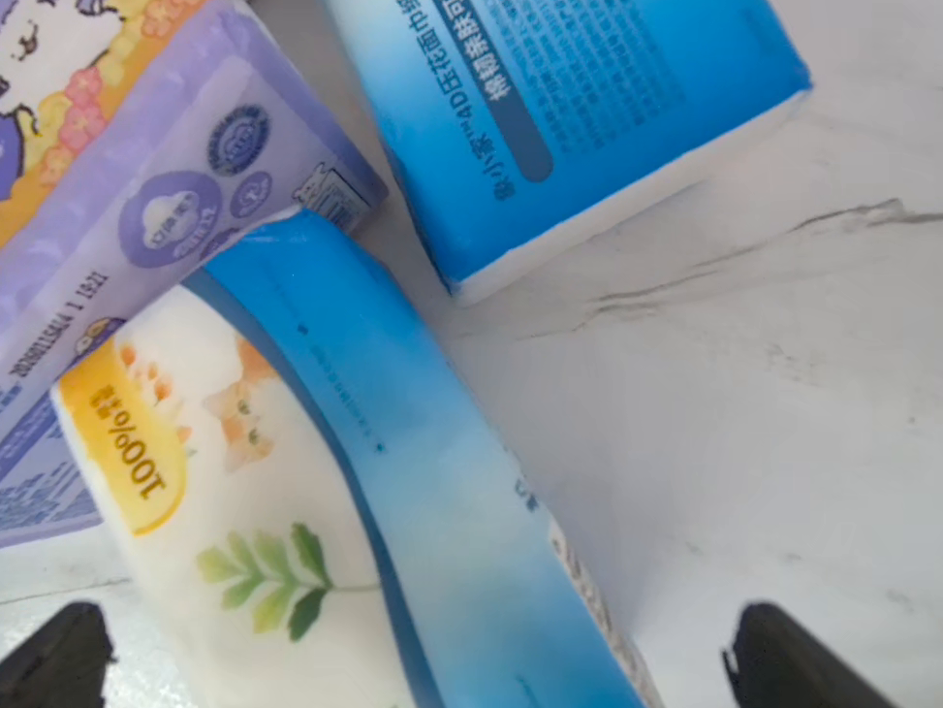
Q1. Does pushing the gripper 20 cm ahead make its fingertips undershoot the blue pack at 570,47? (yes/no)
A1. no

Q2. Can you tell me if the lavender tissue pack at 111,123 is right or left of the blue pack at 570,47 in this shot?
A2. left

